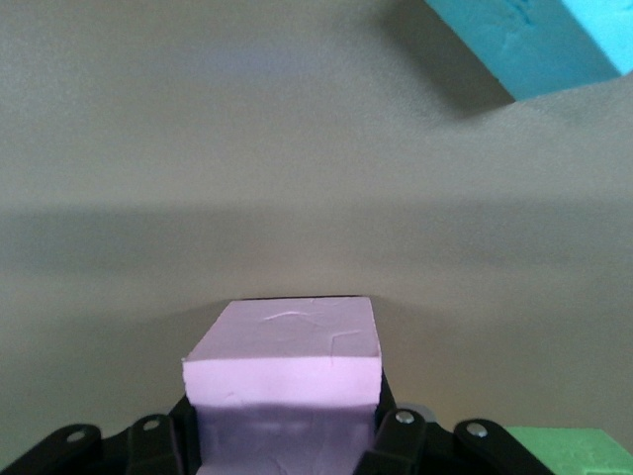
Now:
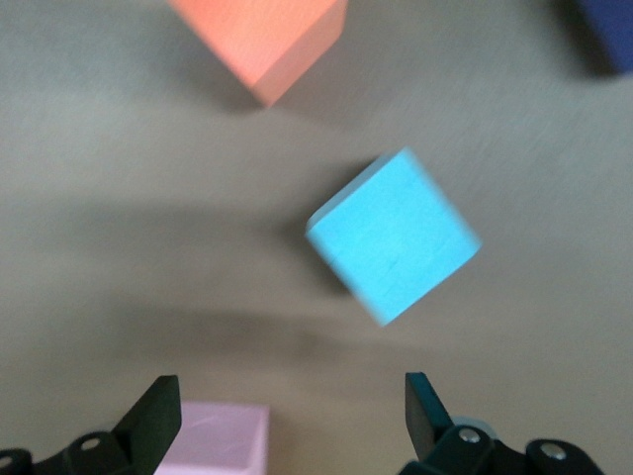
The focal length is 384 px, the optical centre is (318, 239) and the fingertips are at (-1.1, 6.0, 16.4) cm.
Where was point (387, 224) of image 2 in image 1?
out of view
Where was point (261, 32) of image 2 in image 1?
out of view
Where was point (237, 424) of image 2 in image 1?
[335, 313]
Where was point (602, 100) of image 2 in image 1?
out of view
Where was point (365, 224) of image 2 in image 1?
out of view
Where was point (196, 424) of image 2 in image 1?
[272, 317]
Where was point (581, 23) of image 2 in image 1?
out of view
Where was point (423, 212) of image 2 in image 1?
out of view
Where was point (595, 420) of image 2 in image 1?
out of view
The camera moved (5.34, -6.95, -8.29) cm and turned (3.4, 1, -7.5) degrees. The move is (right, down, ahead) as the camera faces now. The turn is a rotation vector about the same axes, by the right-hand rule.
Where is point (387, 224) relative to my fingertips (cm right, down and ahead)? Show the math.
In image 1: out of view, so can't triangulate
Estimated depth ≈ 18.3 cm
Right of the camera = (x − centre x) × depth ÷ focal length = (387 − 318) × 18.3 ÷ 384 = 3.3 cm
Down from the camera = (y − centre y) × depth ÷ focal length = (224 − 239) × 18.3 ÷ 384 = -0.7 cm
Offset = (right, down, depth) − fingertips = (3.3, -0.7, 18.3) − (-1.1, 6.0, 16.4) = (4.4, -6.7, 1.9) cm
If I closed now, would that point be between the fingertips? no
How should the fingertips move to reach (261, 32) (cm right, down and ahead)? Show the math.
In image 1: out of view, so can't triangulate
Estimated depth ≈ 16.4 cm
Right of the camera = (x − centre x) × depth ÷ focal length = (261 − 318) × 16.4 ÷ 384 = -2.4 cm
Down from the camera = (y − centre y) × depth ÷ focal length = (32 − 239) × 16.4 ÷ 384 = -8.8 cm
Offset = (right, down, depth) − fingertips = (-2.4, -8.8, 16.4) − (-1.1, 6.0, 16.4) = (-1.3, -14.8, 0.0) cm
If I closed now, would that point be between the fingertips? no
